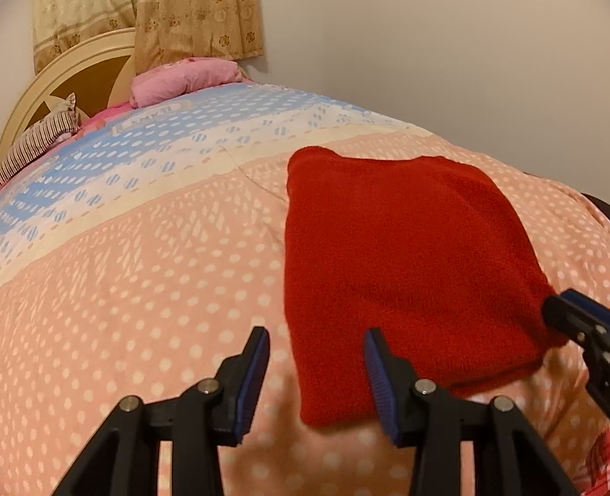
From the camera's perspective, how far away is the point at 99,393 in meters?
0.128

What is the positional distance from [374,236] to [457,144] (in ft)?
4.264

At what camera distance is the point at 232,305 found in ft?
0.615

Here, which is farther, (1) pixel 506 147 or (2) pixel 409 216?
(1) pixel 506 147

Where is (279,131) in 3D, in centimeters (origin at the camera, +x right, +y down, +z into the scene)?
(-4.8, -21.9, 48.6)

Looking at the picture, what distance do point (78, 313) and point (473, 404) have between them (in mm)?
283

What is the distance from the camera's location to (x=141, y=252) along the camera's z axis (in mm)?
240

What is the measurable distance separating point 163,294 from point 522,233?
0.286 meters

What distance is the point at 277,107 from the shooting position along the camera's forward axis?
647mm

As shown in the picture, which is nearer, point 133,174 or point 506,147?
point 133,174

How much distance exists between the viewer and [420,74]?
1.129m

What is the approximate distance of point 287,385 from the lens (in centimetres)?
14.5

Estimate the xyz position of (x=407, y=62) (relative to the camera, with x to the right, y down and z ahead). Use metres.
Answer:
(0.533, -0.999, 1.151)

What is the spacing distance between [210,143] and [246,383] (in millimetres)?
481

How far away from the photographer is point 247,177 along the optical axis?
1.130 feet

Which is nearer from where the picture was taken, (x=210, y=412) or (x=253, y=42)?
(x=210, y=412)

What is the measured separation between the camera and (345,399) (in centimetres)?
11.4

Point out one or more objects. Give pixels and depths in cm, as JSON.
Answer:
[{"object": "dotted bedspread", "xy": [142, 300], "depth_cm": 19.3}]
